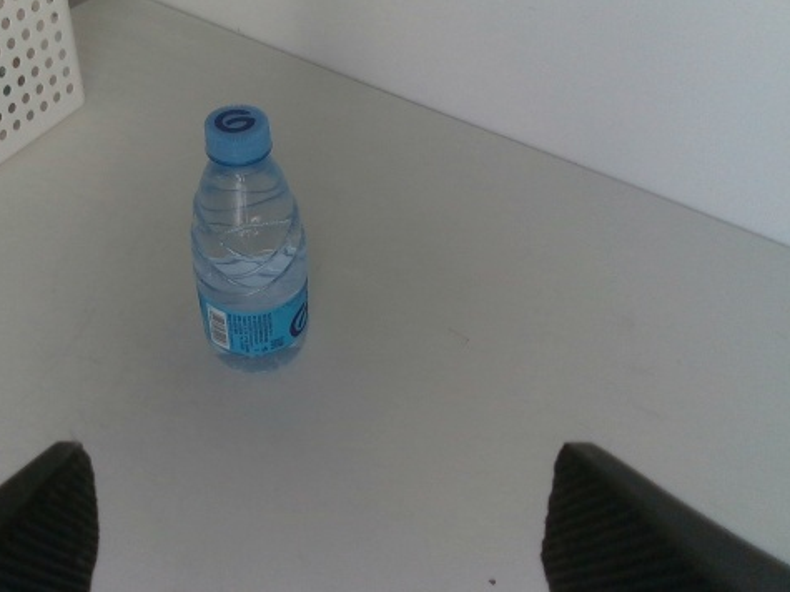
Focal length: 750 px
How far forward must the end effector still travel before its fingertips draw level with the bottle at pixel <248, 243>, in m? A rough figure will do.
Roughly 0.26 m.

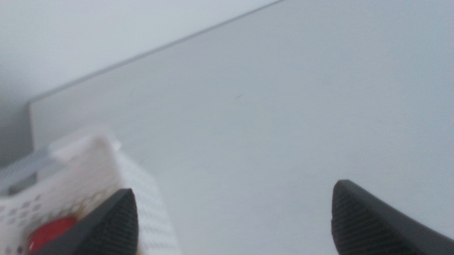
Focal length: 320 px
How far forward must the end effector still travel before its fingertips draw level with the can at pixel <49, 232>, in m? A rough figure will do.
Roughly 0.19 m.

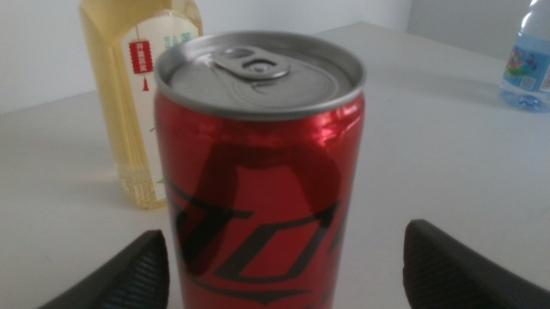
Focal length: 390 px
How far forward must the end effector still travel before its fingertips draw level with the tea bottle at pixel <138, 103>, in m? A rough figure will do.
Roughly 0.12 m.

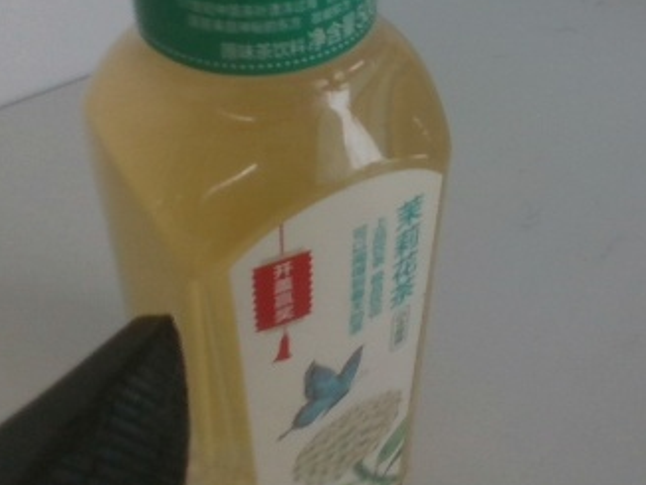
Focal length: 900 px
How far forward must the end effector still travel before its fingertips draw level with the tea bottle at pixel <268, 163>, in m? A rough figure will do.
Roughly 0.03 m.

